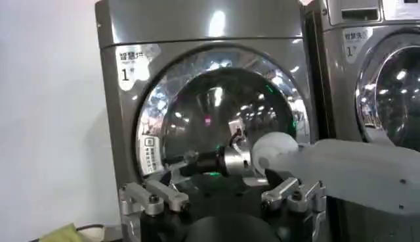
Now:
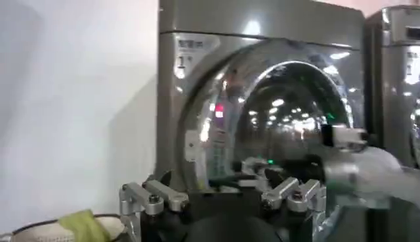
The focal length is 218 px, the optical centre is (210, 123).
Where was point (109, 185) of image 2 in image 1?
[93, 196]
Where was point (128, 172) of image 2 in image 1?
[111, 181]
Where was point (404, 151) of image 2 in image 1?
[354, 127]
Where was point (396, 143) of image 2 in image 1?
[346, 121]
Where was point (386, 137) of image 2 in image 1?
[337, 117]
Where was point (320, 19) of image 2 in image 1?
[257, 14]
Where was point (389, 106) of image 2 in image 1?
[336, 87]
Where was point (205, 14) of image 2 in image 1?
[142, 25]
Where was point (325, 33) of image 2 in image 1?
[264, 26]
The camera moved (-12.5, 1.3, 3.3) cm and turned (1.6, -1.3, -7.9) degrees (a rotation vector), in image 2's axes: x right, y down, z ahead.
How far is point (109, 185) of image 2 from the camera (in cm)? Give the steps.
In image 1: (93, 196)
Lens distortion: small
Without the rotation = (93, 196) rotated by (-1.6, 1.3, 7.9) degrees = (89, 185)
Disparity in x = 89 - 109 = -20 px
Pixels from centre = 89 - 210 = -121 px
Depth = (focal length * move right - pixels from centre * move ahead) / disparity = (218 * (-12.5) - (-121) * 3.3) / (-20) = (-2725 - (-399.3)) / (-20) = -2325.7 / (-20) = 116.3 cm
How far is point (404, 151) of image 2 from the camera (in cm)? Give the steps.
In image 1: (354, 127)
Lens distortion: small
Without the rotation = (354, 127) rotated by (-1.6, 1.3, 7.9) degrees = (359, 154)
Disparity in x = 359 - 404 = -45 px
Pixels from centre = 359 - 210 = 149 px
Depth = (focal length * move right - pixels from centre * move ahead) / disparity = (218 * (-12.5) - 149 * 3.3) / (-45) = (-2725 - 491.7) / (-45) = -3216.7 / (-45) = 71.5 cm
